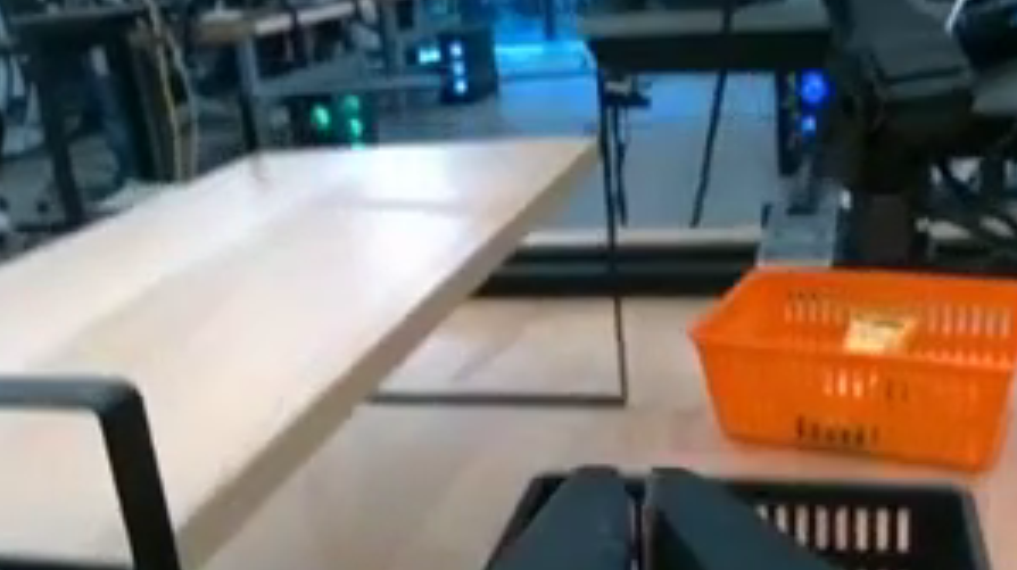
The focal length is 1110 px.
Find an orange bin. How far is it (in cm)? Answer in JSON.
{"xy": [906, 404], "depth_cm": 50.7}
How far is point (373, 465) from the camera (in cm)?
57.9
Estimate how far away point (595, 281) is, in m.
0.804
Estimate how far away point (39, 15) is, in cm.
356.1
